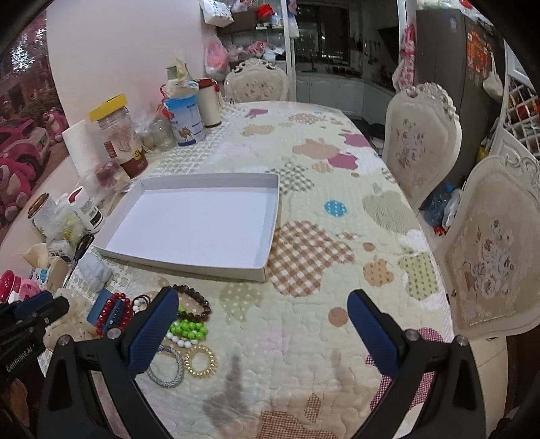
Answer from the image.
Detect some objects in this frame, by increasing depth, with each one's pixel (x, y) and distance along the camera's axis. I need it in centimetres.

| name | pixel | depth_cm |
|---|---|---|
| gray braided bracelet | [179, 377] | 18.2 |
| gold beaded bracelet | [210, 370] | 19.1 |
| red beaded bracelet | [110, 303] | 22.5 |
| dark brown beaded bracelet | [204, 316] | 23.3 |
| white cardboard box lid | [220, 225] | 34.3 |
| plastic jar with yellow lid | [121, 143] | 44.1 |
| blue and white can | [188, 128] | 56.5 |
| cream upholstered chair | [253, 79] | 122.8 |

